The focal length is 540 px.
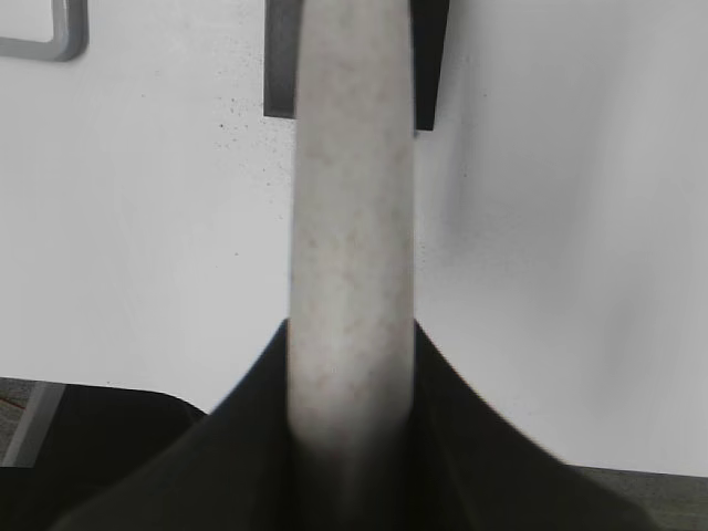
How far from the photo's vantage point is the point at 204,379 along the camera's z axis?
0.308m

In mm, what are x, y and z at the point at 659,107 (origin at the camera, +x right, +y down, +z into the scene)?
(138, -62, 248)

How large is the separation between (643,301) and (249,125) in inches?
8.61

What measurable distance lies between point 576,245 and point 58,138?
25.8cm

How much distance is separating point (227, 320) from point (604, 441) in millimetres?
227

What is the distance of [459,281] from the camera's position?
28.2 cm

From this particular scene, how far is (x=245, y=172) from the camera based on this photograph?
264 mm

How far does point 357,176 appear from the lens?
85mm

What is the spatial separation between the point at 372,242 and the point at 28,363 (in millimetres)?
297

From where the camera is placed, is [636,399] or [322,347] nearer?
[322,347]

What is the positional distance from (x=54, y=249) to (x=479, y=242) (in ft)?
0.713

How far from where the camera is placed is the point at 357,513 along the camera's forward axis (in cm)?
8.3

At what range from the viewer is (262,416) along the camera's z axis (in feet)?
0.267

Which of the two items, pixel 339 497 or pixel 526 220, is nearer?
pixel 339 497

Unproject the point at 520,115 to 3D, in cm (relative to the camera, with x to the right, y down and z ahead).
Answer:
(7.6, -6.0, 25.1)

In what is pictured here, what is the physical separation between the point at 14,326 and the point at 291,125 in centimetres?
19.0

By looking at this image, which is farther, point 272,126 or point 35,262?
point 35,262

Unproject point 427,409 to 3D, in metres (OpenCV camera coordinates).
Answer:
(0.011, 0.025, 0.081)

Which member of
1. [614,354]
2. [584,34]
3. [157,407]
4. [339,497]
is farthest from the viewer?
[157,407]

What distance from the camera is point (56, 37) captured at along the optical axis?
0.790 feet

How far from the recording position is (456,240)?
10.80 inches

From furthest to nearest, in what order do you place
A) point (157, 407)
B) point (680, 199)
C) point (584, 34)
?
point (157, 407)
point (680, 199)
point (584, 34)

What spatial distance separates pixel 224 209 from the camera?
27.1 centimetres
